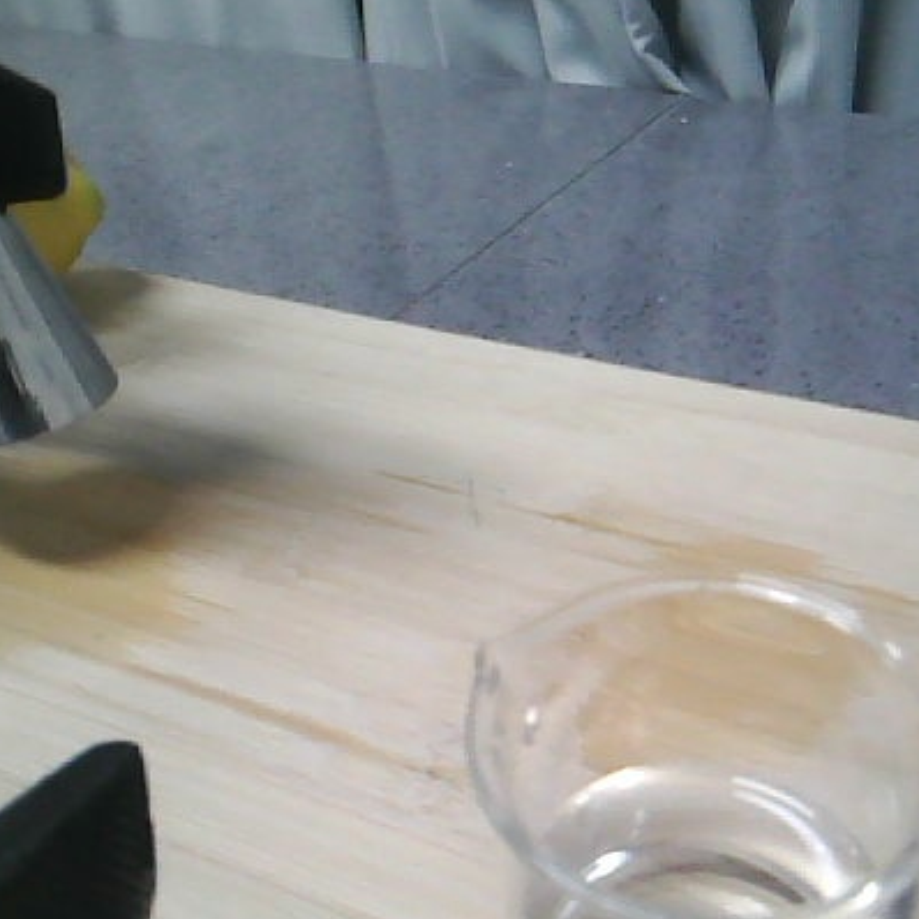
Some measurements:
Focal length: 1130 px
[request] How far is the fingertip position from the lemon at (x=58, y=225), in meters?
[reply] 0.277 meters.
